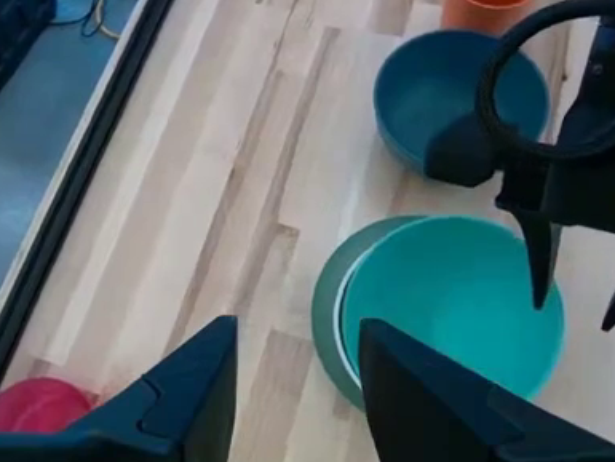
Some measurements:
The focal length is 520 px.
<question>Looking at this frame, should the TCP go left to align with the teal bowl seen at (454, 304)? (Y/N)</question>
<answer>N</answer>
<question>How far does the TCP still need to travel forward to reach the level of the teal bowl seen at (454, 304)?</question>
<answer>roughly 289 millimeters</answer>
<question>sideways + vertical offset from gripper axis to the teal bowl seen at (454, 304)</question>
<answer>right 158 millimeters and down 131 millimeters</answer>
